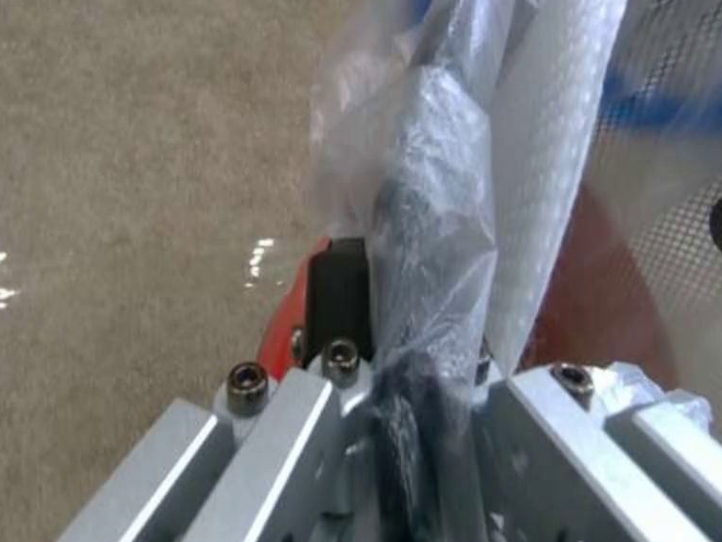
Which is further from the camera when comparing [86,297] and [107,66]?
[107,66]

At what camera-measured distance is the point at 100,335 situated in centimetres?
40.3

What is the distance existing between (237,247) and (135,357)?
5.05 inches

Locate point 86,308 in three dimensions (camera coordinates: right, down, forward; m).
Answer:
(-0.249, 0.025, 0.406)

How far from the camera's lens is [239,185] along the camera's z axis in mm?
505

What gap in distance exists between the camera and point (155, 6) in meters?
0.546

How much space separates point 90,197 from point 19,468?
19.3 cm

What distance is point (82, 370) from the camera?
1.273 feet

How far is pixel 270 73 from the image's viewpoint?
57.0 cm

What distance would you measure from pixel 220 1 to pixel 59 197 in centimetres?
28.3

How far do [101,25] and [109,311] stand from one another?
0.896ft

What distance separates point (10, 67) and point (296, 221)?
32.7 centimetres

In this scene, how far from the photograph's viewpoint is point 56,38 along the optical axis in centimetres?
48.9

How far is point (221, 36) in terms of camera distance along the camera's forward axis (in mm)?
566

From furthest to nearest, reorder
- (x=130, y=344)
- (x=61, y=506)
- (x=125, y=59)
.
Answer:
(x=125, y=59) > (x=130, y=344) > (x=61, y=506)

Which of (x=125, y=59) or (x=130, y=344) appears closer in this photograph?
(x=130, y=344)

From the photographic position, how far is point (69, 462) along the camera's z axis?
362 mm

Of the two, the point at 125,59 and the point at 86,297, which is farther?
the point at 125,59

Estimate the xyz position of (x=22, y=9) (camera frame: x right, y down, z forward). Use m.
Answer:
(-0.381, -0.221, 0.487)

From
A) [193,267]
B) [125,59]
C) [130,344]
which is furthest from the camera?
[125,59]

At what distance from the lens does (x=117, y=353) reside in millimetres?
403

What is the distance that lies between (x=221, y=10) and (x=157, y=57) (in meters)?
0.104

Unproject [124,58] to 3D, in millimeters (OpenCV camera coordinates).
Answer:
(-272, -183, 509)
